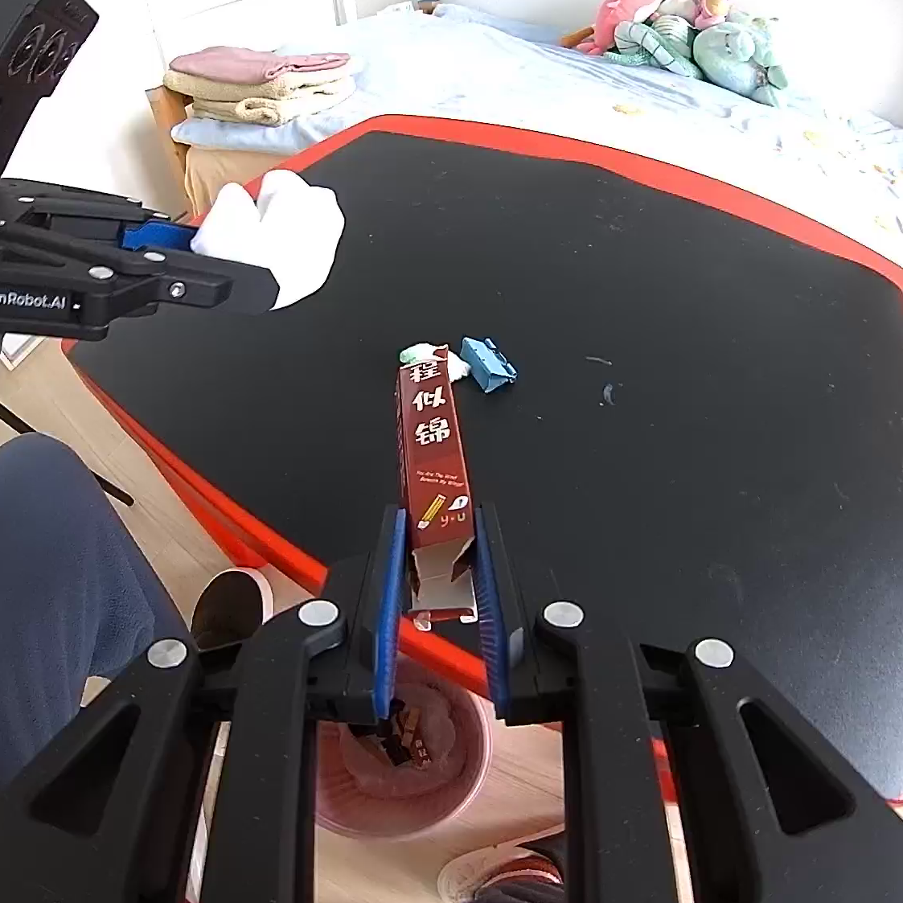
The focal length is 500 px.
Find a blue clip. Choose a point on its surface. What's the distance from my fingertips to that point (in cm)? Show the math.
Where the fingertips would meet: at (439, 536), depth ~ 12.9 cm
Blue clip: at (490, 369), depth ~ 26.5 cm
Ahead = object depth - fingertip depth = 26.5 - 12.9 = 13.6 cm
Right of the fingertips ~ 2.9 cm
Down from the fingertips ~ -5.3 cm
Distance = sqrt(ahead**2 + right**2 + down**2) = sqrt(13.6**2 + 2.9**2 + (-5.3)**2) = 14.9 cm
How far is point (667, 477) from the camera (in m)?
0.23
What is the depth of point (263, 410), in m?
0.28
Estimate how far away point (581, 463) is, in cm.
23.7
